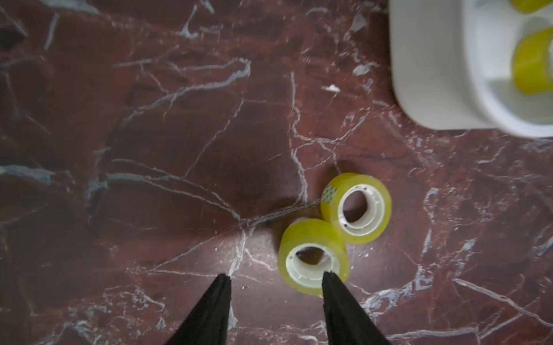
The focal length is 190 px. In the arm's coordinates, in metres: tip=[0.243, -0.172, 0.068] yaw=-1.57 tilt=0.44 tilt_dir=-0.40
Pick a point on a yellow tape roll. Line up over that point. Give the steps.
Yellow tape roll: at (360, 231)
Spot straight below the gripper: (263, 236)
Offset right in the picture: about 0.070 m
Offset up in the picture: about 0.005 m
Picture right, in the arm's axes = (cos(yaw), sin(yaw)) = (cos(-1.57), sin(-1.57)) = (0.001, -1.000)
Picture up, in the arm's axes = (-sin(yaw), cos(yaw)) = (1.000, 0.001)
Move = offset right * picture right + offset up * picture up = 0.070 * (0.001, -1.000) + 0.005 * (1.000, 0.001) = (0.005, -0.070) m
Target = tip + move = (0.243, -0.172) + (0.005, -0.070) = (0.248, -0.242) m
Distance to move = sqrt(0.005^2 + (-0.070)^2) = 0.070 m
Lined up to begin with (within 0.02 m)? 0.070 >= 0.02, so no
